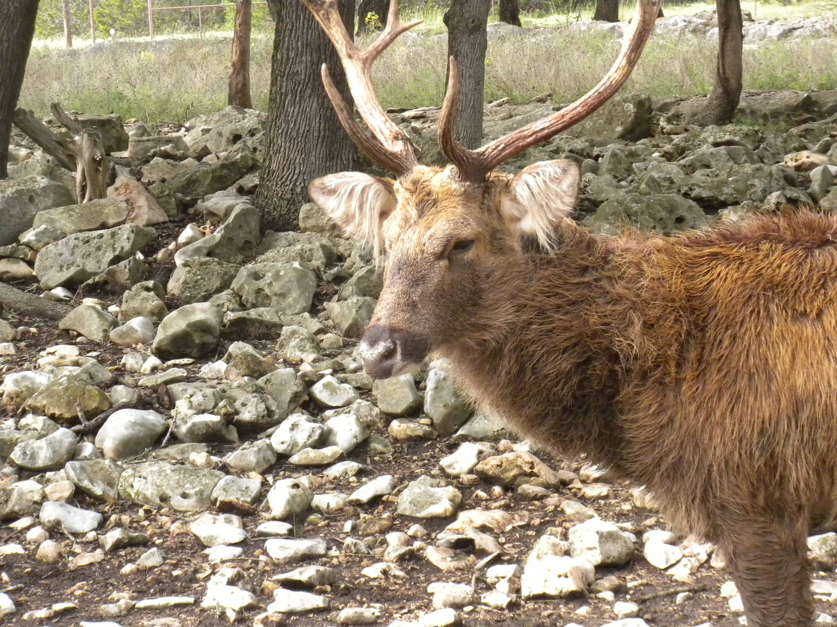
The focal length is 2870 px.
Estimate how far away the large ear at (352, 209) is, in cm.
540.0
